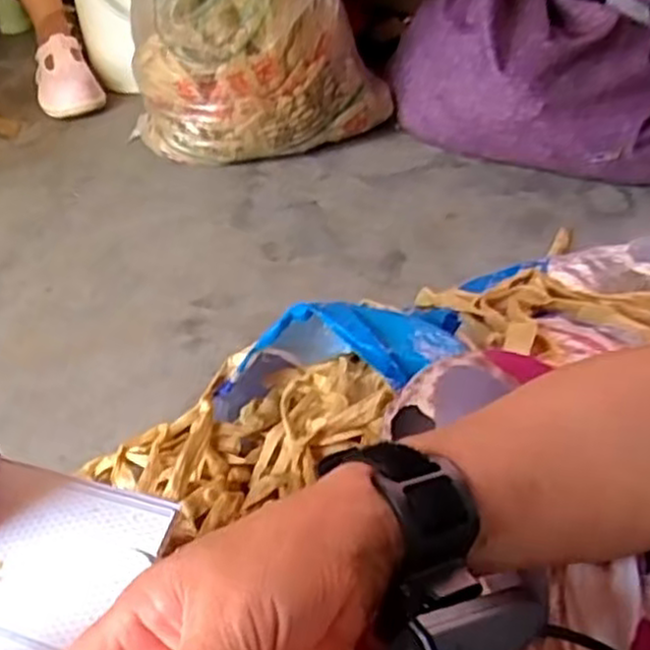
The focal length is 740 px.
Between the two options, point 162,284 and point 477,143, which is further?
point 477,143

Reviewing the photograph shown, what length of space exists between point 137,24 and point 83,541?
1082 millimetres

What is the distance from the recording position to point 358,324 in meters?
0.69

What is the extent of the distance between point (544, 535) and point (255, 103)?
1.04 m

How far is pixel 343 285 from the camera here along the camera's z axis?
1.11 metres

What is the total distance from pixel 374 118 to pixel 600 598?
1.11 metres

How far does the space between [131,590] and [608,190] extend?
1222mm

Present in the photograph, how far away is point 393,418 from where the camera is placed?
17.00 inches

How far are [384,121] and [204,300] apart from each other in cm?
54.2

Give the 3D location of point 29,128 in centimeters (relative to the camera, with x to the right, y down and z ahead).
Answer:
(-60.2, -40.0, 143.8)

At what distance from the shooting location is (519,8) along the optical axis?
1260mm

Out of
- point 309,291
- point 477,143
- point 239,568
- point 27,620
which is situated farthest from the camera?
point 477,143

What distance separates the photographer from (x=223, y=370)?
2.632ft

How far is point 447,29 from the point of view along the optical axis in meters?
1.28

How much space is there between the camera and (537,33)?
1.25 meters

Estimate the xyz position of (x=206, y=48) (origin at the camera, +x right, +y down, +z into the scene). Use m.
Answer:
(-0.191, -0.428, 1.161)

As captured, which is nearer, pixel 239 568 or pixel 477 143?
pixel 239 568

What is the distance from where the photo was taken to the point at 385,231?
121.4 centimetres

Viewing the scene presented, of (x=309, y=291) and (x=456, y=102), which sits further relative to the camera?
(x=456, y=102)

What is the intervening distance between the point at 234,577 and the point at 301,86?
110.6cm

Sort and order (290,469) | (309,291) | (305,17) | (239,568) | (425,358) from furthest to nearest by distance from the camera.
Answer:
(305,17) → (309,291) → (290,469) → (425,358) → (239,568)

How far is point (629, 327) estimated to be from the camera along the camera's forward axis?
0.91m

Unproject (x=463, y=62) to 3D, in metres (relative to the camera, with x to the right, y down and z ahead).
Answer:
(0.203, -0.406, 1.245)
